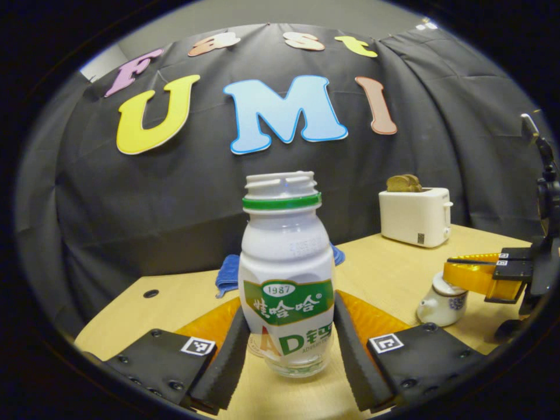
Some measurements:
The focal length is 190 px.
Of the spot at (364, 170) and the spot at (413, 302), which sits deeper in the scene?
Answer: the spot at (364, 170)
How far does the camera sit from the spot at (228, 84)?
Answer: about 19.1 inches
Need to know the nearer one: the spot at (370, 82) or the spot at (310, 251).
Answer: the spot at (310, 251)
